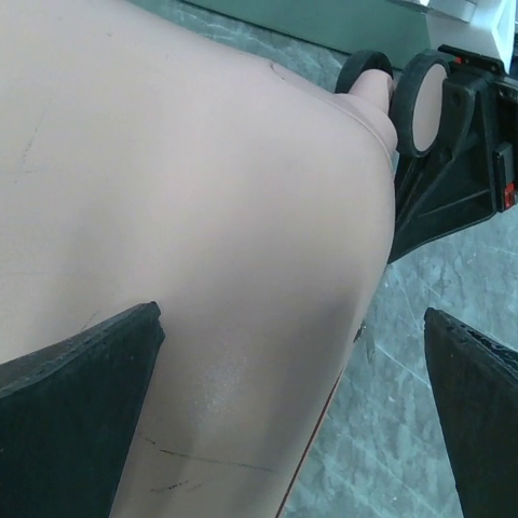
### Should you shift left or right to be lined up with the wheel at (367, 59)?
Right.

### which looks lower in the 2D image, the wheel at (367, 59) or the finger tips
The finger tips.

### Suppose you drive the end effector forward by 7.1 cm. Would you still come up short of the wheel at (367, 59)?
Yes.

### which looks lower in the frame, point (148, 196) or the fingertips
The fingertips.

